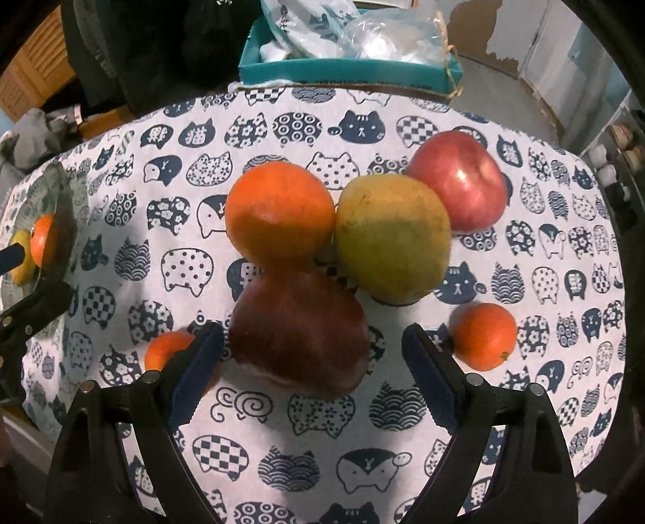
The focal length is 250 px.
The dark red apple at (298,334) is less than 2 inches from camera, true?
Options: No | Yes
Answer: No
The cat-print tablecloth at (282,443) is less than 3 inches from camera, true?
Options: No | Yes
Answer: No
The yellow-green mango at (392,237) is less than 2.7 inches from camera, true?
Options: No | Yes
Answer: No
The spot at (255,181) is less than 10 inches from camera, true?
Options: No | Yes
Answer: Yes
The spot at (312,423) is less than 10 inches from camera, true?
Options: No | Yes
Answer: Yes
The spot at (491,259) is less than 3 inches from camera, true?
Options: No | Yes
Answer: No
